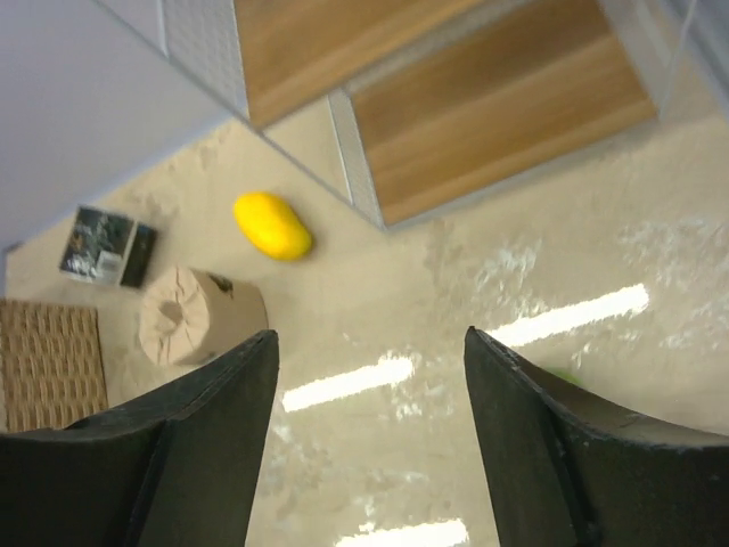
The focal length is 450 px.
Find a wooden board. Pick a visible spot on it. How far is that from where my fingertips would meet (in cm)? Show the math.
Where the fingertips would meet: at (369, 334), depth ≈ 14.9 cm
Wooden board: at (542, 82), depth ≈ 47.0 cm
Ahead = object depth - fingertip depth = 47.0 - 14.9 = 32.1 cm
Right of the fingertips ≈ 18.0 cm
Down from the fingertips ≈ -22.7 cm
Distance = sqrt(ahead^2 + right^2 + down^2) = sqrt(32.1^2 + 18.0^2 + (-22.7)^2) = 43.2 cm
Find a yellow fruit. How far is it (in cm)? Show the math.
Pixel: (269, 222)
Opposite edges: (252, 243), (290, 209)
Size in pixels = sqrt((290 - 252)^2 + (243 - 209)^2) = 51 px
Physical size ≈ 6.2 cm
Distance from the camera = focal length * physical size / size in pixels = 450 * 6.2 / 51 = 54.7 cm
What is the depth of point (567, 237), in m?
0.442
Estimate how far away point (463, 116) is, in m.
0.502
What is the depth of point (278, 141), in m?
0.625
